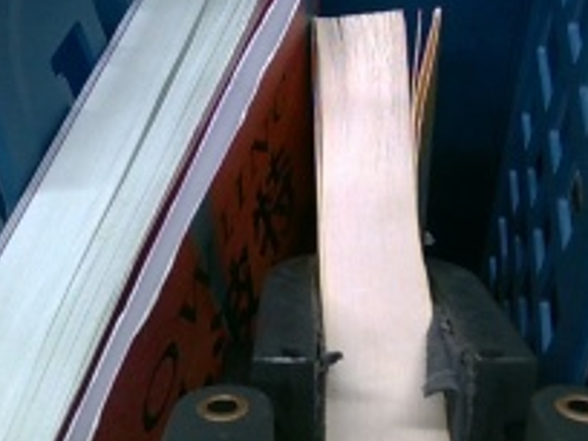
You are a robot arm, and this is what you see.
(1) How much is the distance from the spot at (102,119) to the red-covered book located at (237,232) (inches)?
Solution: 1.2 inches
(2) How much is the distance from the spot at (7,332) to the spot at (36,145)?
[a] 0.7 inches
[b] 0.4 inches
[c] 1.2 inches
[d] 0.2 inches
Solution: c
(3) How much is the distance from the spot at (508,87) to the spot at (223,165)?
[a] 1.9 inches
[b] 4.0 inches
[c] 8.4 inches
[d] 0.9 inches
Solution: b
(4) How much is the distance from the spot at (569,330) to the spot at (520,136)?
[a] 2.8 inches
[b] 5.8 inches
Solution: a
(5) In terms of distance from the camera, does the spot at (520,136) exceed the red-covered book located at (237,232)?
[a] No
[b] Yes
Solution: b
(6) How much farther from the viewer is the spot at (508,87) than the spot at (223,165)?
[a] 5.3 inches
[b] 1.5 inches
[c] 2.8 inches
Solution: c
